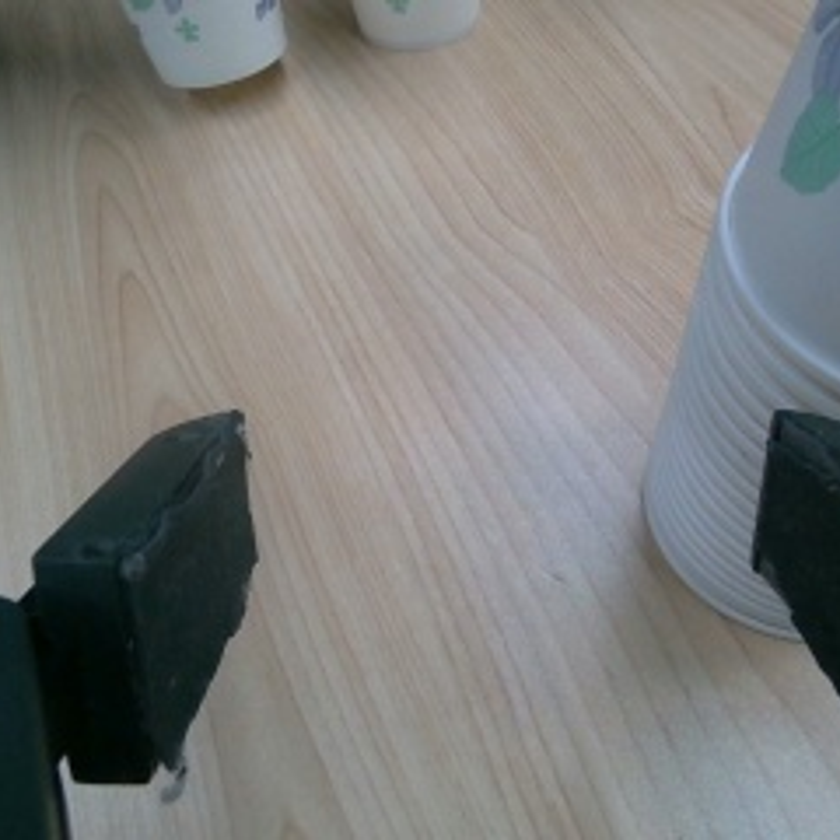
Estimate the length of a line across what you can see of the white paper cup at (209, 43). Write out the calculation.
Real size ≈ 5.2 cm
Endpoints: (145, 43), (285, 43)
Apparent size = 285 - 145 = 140 px
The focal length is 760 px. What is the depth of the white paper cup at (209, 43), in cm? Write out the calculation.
Depth = focal length × real size / apparent size = 760 × 5.2 / 140 = 28.2 cm
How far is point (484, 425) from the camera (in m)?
0.215
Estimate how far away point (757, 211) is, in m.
0.110
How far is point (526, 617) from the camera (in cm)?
18.6
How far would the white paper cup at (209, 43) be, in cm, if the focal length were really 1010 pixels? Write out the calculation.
Depth = focal length × real size / apparent size = 1010 × 5.2 / 140 = 37.5 cm
